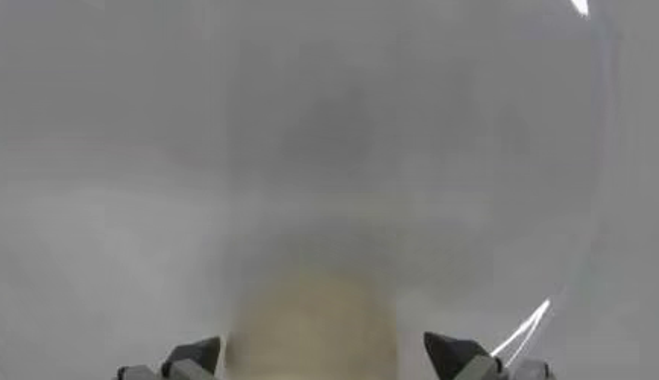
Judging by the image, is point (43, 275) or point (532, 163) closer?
point (43, 275)

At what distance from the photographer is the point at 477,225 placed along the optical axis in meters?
0.26

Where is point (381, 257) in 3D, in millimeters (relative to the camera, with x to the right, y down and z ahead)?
(26, 34, 252)

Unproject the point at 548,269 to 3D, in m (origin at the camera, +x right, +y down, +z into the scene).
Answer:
(0.118, 0.043, 0.273)

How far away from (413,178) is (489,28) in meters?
0.08

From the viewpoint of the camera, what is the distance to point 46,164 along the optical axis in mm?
209

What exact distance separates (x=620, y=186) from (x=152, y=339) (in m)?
0.26

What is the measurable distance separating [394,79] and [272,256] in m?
0.10

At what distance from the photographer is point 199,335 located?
0.23 meters

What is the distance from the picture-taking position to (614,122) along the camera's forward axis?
0.934 ft

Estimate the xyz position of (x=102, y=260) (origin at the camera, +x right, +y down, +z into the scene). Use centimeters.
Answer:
(-10.3, 3.2, 21.9)

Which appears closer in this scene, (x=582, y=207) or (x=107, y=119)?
(x=107, y=119)

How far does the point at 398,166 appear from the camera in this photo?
25.1 centimetres

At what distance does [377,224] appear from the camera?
250 mm

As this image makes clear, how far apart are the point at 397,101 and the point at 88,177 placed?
146mm

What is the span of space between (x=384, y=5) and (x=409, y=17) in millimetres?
13

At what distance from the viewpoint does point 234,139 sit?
0.23m

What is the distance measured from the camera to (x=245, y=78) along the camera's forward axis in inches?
9.06

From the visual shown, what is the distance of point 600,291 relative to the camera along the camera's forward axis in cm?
29.0

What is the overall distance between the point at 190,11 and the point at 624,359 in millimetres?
309

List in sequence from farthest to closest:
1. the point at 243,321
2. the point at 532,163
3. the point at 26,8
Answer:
the point at 532,163 > the point at 243,321 > the point at 26,8

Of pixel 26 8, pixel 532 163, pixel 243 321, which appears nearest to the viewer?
pixel 26 8
